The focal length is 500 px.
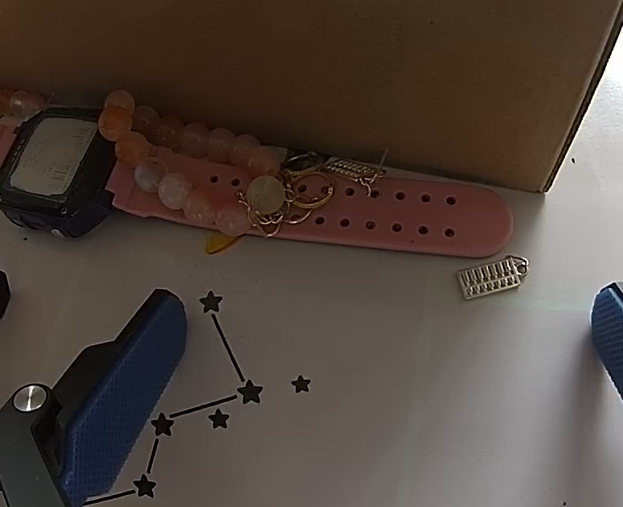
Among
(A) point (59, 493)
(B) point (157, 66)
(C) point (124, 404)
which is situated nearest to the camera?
(A) point (59, 493)

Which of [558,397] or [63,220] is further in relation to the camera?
[63,220]

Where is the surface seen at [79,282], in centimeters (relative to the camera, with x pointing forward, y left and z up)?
(13.1, 6.7, -1.1)

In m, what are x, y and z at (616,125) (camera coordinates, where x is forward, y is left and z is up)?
(0.128, -0.094, 0.036)

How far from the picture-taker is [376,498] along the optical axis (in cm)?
9.9

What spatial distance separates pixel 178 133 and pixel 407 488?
105 mm

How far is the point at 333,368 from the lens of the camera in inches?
4.43

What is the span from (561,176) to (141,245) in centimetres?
11.9

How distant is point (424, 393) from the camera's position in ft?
0.35

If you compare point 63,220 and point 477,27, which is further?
point 63,220

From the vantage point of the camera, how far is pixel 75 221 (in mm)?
123

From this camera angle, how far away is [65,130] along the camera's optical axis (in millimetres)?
129

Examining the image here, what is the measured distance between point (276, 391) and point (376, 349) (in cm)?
2.5

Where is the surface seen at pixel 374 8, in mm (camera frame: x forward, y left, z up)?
(75, -10, 41)

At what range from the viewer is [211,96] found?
112 mm

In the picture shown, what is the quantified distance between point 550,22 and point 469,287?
0.215ft

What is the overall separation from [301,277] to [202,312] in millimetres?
27

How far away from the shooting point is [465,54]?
0.08 m

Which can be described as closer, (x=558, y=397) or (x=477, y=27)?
(x=477, y=27)

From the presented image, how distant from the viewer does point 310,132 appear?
0.12 m

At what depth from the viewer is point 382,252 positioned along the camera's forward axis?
122mm

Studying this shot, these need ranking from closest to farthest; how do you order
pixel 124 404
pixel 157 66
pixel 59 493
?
pixel 59 493
pixel 124 404
pixel 157 66

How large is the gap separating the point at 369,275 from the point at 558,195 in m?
0.06
